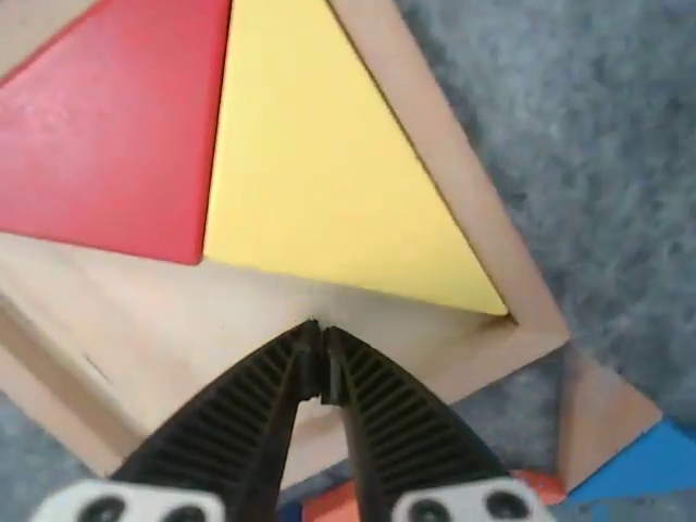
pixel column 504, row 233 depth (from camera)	4.7 inches
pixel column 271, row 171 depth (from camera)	4.4 inches
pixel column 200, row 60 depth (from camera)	4.0 inches
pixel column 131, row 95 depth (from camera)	4.1 inches
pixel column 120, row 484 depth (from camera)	3.0 inches
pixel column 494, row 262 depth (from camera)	4.8 inches
